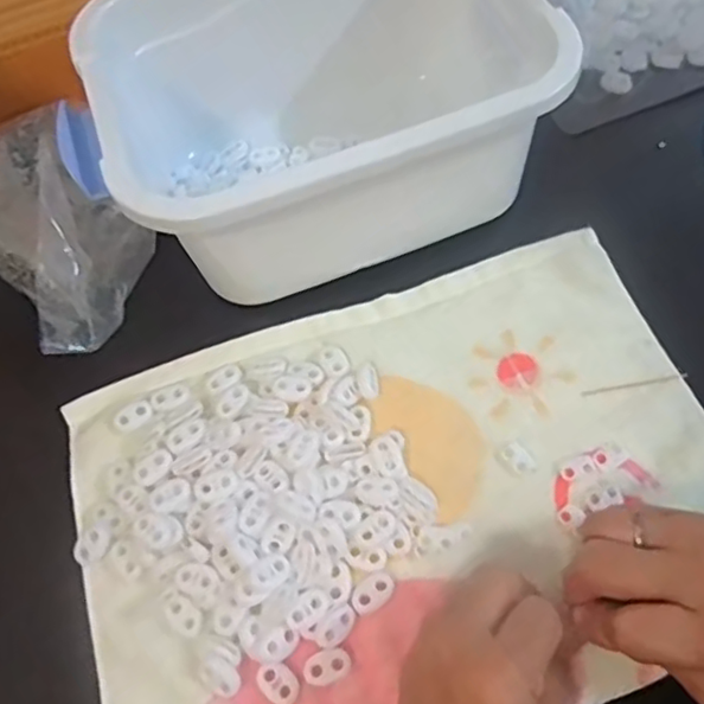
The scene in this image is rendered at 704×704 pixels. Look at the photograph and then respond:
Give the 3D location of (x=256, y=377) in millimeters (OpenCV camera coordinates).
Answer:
(-55, 15, 413)

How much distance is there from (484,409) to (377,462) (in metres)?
0.069

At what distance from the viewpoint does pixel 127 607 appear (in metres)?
0.364

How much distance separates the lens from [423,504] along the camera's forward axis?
36.4 cm

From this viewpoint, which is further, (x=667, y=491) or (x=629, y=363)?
(x=629, y=363)

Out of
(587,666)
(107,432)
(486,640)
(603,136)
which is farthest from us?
(603,136)

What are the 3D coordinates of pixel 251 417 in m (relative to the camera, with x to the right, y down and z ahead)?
(-0.055, 0.036, 0.393)

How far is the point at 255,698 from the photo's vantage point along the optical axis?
1.103 ft

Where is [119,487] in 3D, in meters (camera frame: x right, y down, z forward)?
(-0.125, 0.073, 0.389)

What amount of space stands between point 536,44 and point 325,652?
34.1cm

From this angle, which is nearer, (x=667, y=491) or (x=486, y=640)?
(x=486, y=640)

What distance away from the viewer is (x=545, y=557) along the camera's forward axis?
351 millimetres

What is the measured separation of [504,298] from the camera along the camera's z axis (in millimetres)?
419

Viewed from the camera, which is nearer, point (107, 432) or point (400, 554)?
point (400, 554)

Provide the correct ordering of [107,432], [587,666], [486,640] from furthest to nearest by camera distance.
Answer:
1. [107,432]
2. [587,666]
3. [486,640]

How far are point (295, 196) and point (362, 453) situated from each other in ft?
0.457

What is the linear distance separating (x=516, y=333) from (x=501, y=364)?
22mm

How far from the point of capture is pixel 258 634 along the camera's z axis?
341 mm

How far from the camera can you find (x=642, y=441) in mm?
370

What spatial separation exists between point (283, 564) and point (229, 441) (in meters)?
0.074

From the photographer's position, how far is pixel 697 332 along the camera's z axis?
438 millimetres

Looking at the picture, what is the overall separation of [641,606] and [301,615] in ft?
0.511

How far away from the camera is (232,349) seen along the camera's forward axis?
16.79 inches
